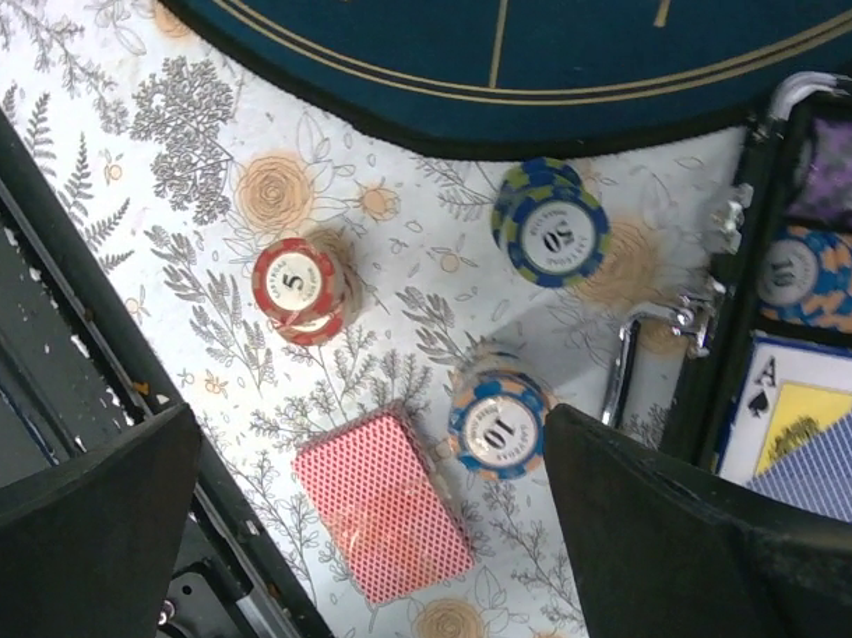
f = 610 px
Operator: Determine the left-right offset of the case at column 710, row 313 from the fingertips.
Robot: Right 14.4 cm
